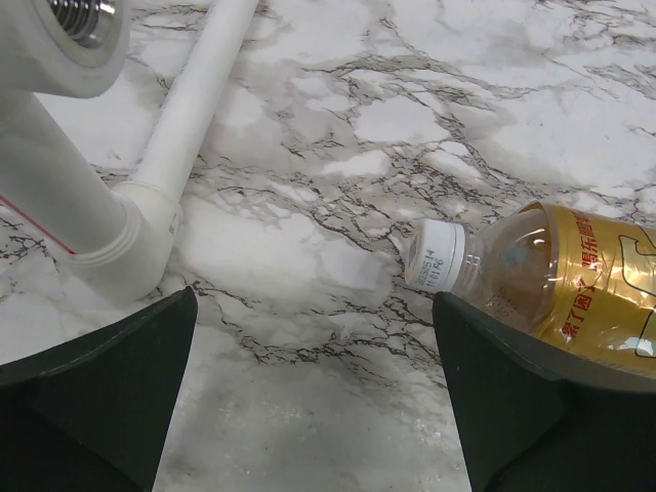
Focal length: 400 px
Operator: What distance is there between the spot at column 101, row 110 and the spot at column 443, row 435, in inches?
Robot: Between the spot at column 101, row 110 and the spot at column 443, row 435, the distance is 9.9 inches.
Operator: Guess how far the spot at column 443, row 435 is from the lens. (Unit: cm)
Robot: The camera is separated from the spot at column 443, row 435 by 17.2 centimeters.
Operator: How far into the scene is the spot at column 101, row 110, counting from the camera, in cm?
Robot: From the viewpoint of this photo, the spot at column 101, row 110 is 23.2 centimeters away.
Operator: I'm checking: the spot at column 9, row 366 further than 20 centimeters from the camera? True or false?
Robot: false
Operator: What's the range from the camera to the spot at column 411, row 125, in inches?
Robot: The distance from the camera to the spot at column 411, row 125 is 9.8 inches.
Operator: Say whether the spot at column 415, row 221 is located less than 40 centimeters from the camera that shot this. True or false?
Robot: true
